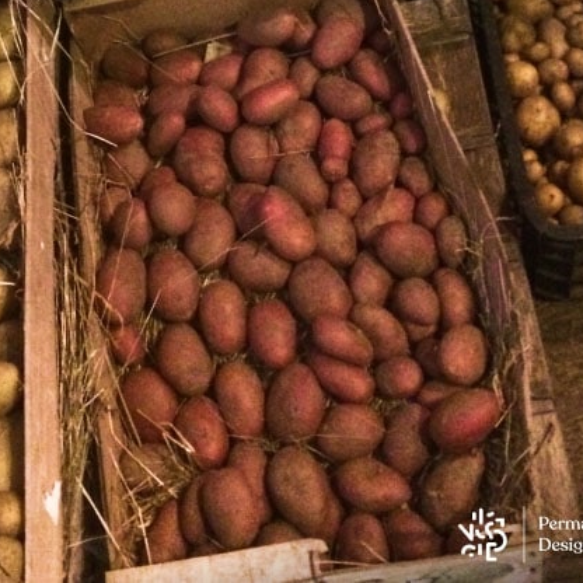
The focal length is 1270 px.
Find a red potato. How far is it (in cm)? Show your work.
Position in the image: (299, 488)
Opposite edges: (283, 447), (314, 530)
Size in the image = √((314 - 283)² + (530 - 447)²) = 89 px
True size ≈ 8.3 cm
Depth = focal length × true size / size in the image = 1270 × 8.3 / 89 = 118.4 cm
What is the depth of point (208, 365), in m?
1.27
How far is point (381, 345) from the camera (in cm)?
126.1
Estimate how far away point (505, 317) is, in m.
1.23
